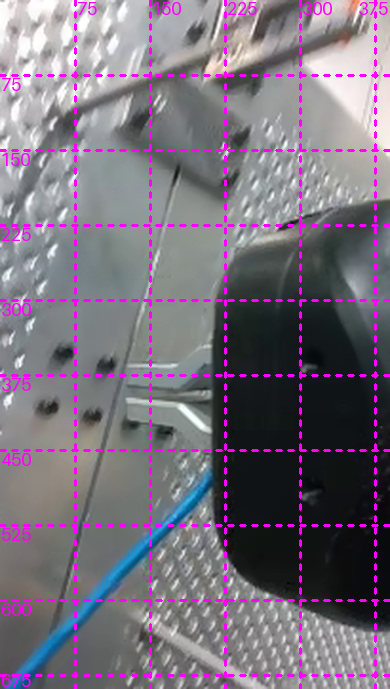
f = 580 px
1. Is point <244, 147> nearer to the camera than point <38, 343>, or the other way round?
Point <38, 343>.
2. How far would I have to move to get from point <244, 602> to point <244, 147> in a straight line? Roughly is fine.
34 centimetres.
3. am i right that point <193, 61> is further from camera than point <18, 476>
No.
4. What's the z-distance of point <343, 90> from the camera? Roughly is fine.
172 centimetres.
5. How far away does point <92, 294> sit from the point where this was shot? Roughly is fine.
33 centimetres.
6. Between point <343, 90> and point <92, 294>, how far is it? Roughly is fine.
164 centimetres.
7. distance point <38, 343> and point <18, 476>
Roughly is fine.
7 centimetres.
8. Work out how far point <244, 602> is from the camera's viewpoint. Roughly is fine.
45 centimetres.
